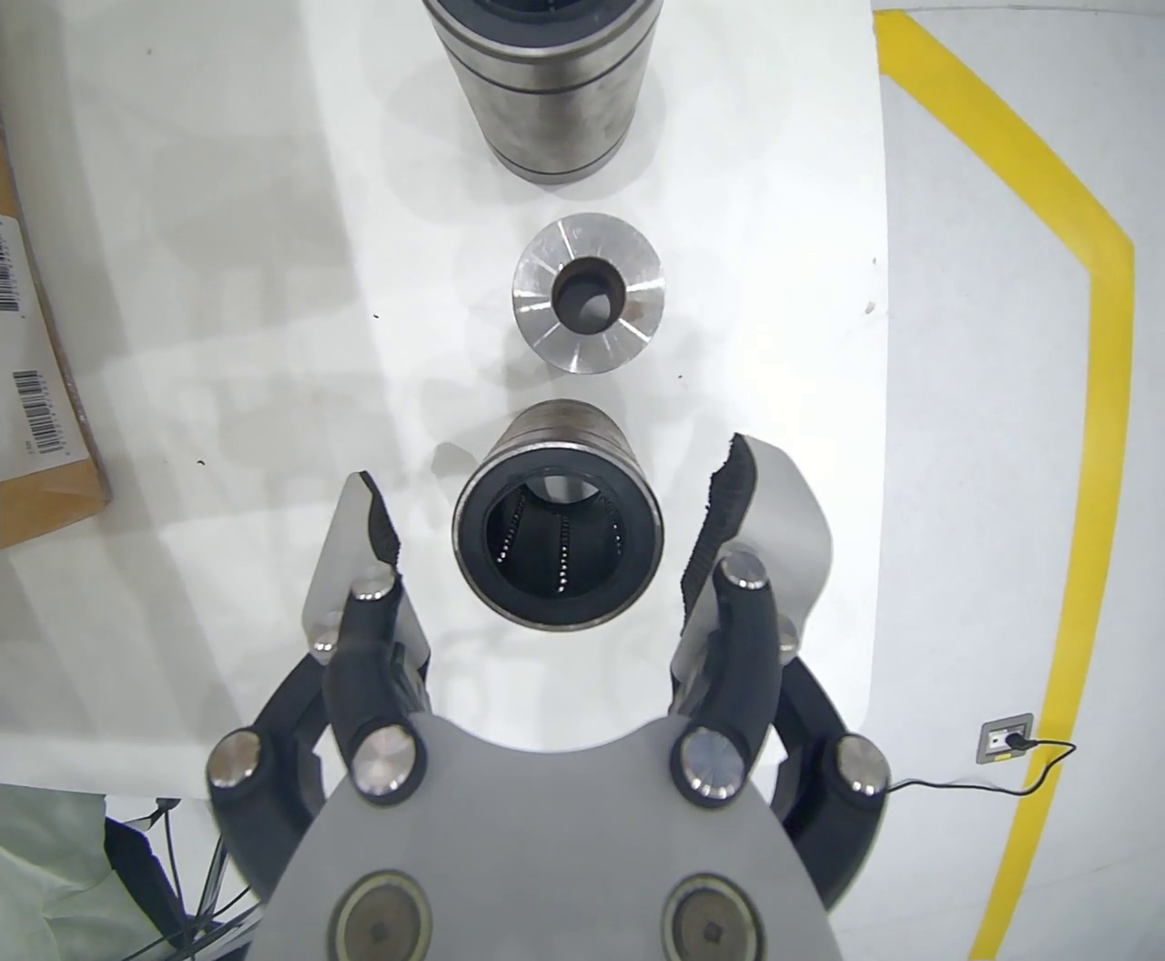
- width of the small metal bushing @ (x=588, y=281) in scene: 4 cm.
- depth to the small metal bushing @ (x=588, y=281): 11 cm.
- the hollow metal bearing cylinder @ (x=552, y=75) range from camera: 8 cm.
